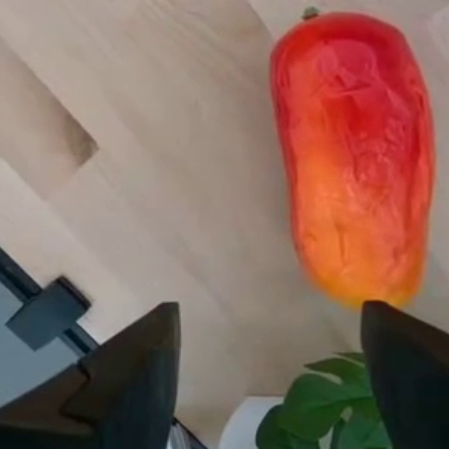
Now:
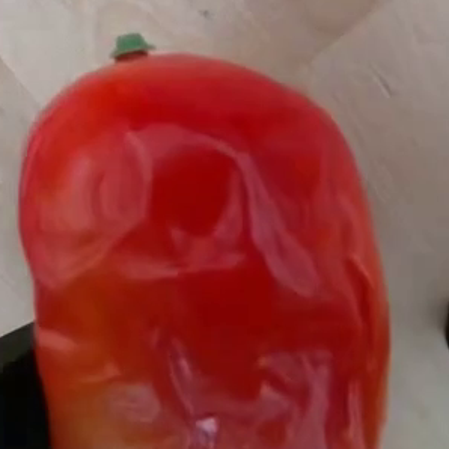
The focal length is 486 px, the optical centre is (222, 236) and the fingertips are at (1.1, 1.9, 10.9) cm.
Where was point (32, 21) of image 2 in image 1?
[284, 4]
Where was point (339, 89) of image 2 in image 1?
[445, 30]
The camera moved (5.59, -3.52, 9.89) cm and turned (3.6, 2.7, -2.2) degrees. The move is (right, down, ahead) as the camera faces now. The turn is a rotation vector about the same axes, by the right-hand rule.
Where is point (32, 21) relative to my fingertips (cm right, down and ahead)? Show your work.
Match in image 1: (284, 4)
Lens distortion: small
Without the rotation = (284, 4) rotated by (-3.6, -2.7, 2.2) degrees = (267, 44)
Disparity in x = 267 − 32 = 235 px
Pixels from centre = 267 − 222 = 45 px
Depth = (focal length × move right − pixels from centre × move ahead) / disparity = (486 × 5.59 − 45 × 9.89) / 235 = (2716.74 − 445.05) / 235 = 2271.69 / 235 = 9.7 cm
Right of the camera = (x − centre x) × depth / focal length = (32 − 222) × 9.7 / 486 = -3.8 cm
Down from the camera = (y − centre y) × depth / focal length = (21 − 236) × 9.7 / 486 = -4.3 cm
Offset = (right, down, depth) − fingertips = (-3.8, -4.3, 9.7) − (1.1, 1.9, 10.9) = (-4.9, -6.2, -1.2) cm
Between the fingers? no
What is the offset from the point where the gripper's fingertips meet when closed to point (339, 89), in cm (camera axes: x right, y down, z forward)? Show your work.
Match in image 1: (445, 30)
Lens distortion: small
Without the rotation = (445, 30) rotated by (-3.6, -2.7, 2.2) degrees = (420, 77)
Disparity in x = 420 − 339 = 81 px
Pixels from centre = 420 − 222 = 198 px
Depth = (focal length × move right − pixels from centre × move ahead) / disparity = (486 × 5.59 − 198 × 9.89) / 81 = (2716.74 − 1958.22) / 81 = 758.52 / 81 = 9.4 cm
Right of the camera = (x − centre x) × depth / focal length = (339 − 222) × 9.4 / 486 = 2.3 cm
Down from the camera = (y − centre y) × depth / focal length = (89 − 236) × 9.4 / 486 = -2.8 cm
Offset = (right, down, depth) − fingertips = (2.3, -2.8, 9.4) − (1.1, 1.9, 10.9) = (1.2, -4.7, -1.5) cm
Between the fingers? no
